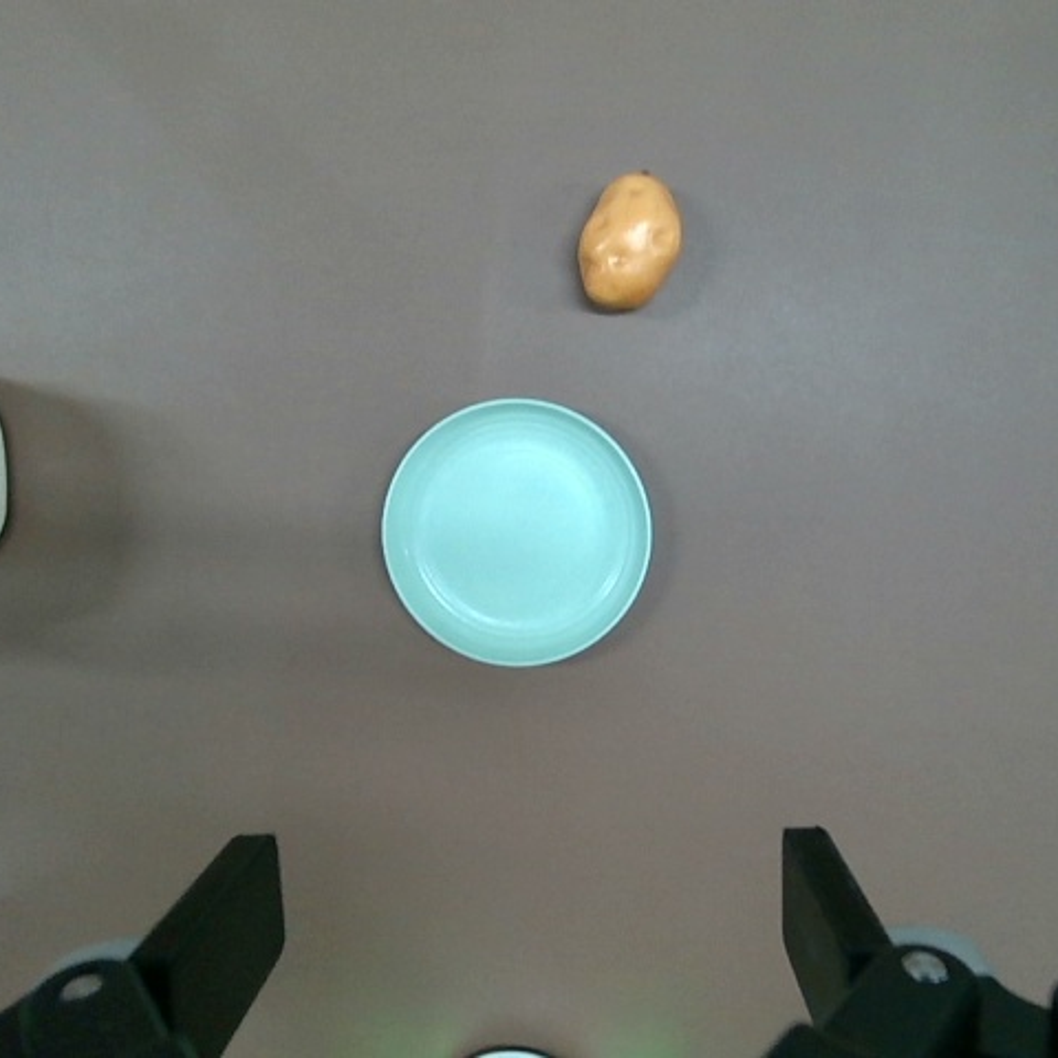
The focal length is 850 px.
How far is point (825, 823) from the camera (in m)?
0.676
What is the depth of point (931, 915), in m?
0.685
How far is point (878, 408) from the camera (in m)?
0.634
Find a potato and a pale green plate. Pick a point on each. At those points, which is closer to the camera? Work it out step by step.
Potato: pixel (631, 241), depth ≈ 56.9 cm
Pale green plate: pixel (519, 523), depth ≈ 63.8 cm
Comparison: 56.9 < 63.8
Closer to the camera: potato
